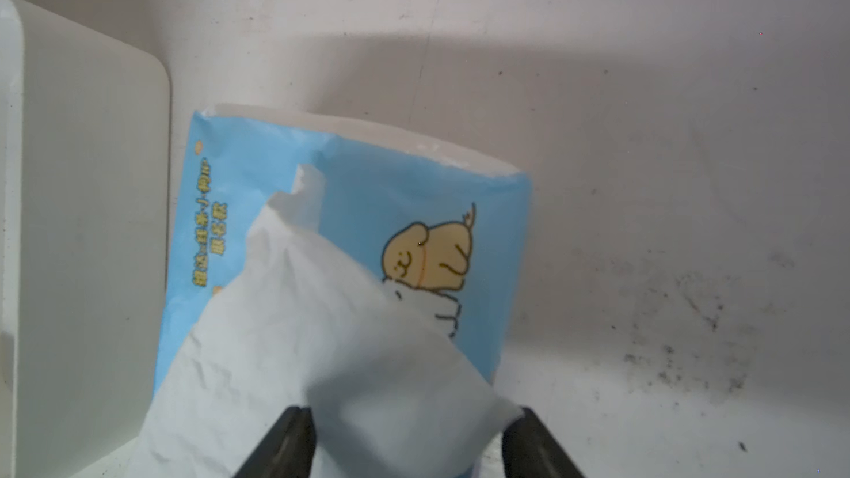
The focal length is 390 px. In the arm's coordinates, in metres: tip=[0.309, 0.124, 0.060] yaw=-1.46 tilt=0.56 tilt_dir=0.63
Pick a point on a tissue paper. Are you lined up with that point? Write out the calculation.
Tissue paper: pixel (307, 336)
Spot straight below the gripper: (403, 429)
Gap right in the image: about -0.020 m
Gap up in the image: about 0.022 m
Image right, in the arm's axes = (cos(yaw), sin(yaw)) = (cos(-1.46), sin(-1.46)) = (0.111, -0.994)
Image up, in the arm's axes = (-sin(yaw), cos(yaw)) = (0.994, 0.111)
Move = gap right * image right + gap up * image up = -0.020 * (0.111, -0.994) + 0.022 * (0.994, 0.111) = (0.020, 0.022) m
Goal = tip + move = (0.309, 0.124) + (0.020, 0.022) = (0.329, 0.146) m
Length of the move = sqrt(0.020^2 + 0.022^2) = 0.030 m
Lined up (within 0.02 m)? 0.030 >= 0.02, so no
